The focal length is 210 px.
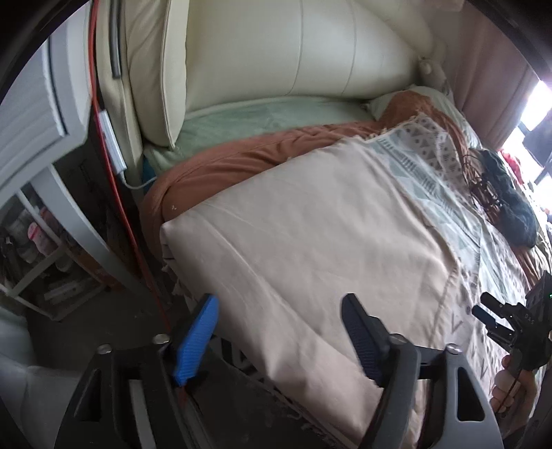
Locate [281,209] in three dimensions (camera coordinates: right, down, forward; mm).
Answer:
(4, -30, 205)

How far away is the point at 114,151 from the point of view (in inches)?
8.60

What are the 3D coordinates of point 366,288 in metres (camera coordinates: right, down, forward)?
(0.091, 0.049, 0.197)

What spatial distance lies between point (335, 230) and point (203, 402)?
592 millimetres

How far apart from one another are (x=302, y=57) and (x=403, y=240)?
1.384 ft

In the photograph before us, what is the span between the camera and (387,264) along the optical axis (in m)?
0.22

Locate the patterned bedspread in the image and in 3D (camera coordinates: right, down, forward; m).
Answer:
(424, 166), at (0.440, -0.220, 0.492)

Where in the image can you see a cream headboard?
(276, 52)

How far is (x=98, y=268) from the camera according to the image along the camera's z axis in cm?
41.0

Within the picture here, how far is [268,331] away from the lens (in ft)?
0.48

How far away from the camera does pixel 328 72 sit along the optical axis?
411mm

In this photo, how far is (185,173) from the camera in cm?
25.7

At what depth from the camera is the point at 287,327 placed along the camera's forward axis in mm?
154

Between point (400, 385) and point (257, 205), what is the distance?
17.9 cm

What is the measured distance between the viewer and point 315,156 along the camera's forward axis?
275 millimetres

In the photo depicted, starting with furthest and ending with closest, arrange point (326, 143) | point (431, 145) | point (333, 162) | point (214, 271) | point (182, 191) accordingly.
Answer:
point (431, 145) → point (326, 143) → point (333, 162) → point (182, 191) → point (214, 271)

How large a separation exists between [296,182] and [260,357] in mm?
180

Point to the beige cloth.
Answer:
(311, 249)

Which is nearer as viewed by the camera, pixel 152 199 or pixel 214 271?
pixel 214 271

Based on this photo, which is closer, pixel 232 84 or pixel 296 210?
pixel 296 210
